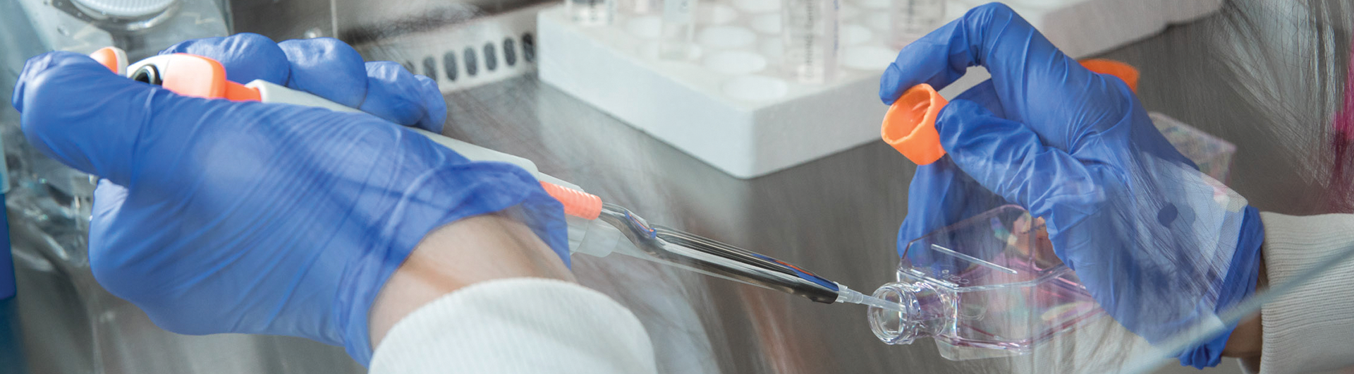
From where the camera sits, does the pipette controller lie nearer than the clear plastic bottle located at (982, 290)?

Yes.

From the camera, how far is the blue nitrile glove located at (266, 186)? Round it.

11 inches.

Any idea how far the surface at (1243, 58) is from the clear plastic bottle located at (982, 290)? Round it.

5 inches.

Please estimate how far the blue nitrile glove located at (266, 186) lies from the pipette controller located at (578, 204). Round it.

4 inches.

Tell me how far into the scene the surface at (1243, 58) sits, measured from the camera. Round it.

13 inches.

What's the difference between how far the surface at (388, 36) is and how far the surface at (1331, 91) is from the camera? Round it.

3 inches.

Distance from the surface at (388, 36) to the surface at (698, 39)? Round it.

5 inches.

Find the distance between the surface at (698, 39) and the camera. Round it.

17 inches.

